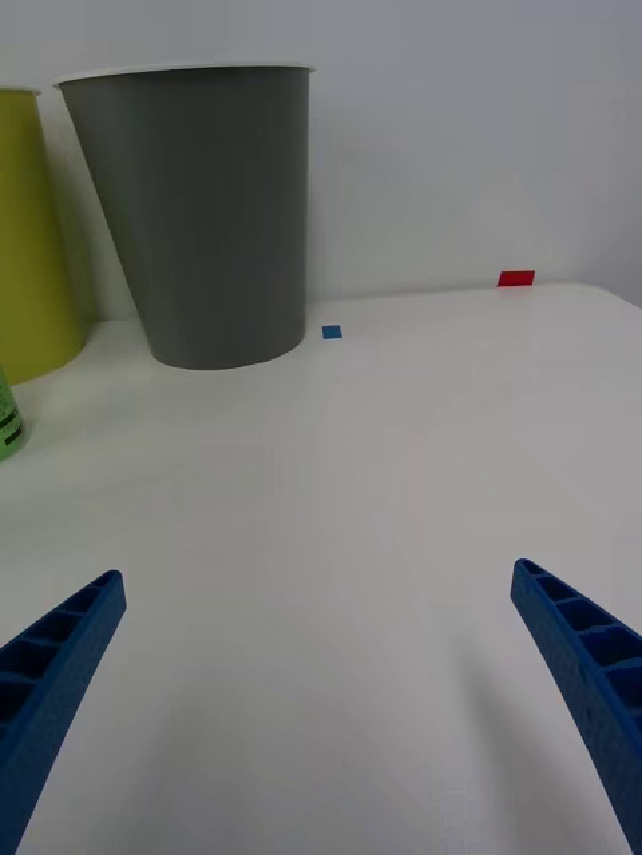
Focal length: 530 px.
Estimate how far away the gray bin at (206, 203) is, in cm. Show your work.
True size ≈ 22.9 cm
Edge pixels: (183, 68), (193, 368)
Size in the image = √((193 − 183)² + (368 − 68)²) = 300 px
Depth = focal length × true size ÷ size in the image = 530 × 22.9 ÷ 300 = 40.5 cm
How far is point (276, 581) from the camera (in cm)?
25.7
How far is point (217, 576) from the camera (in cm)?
26.2
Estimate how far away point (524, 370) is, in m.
0.442
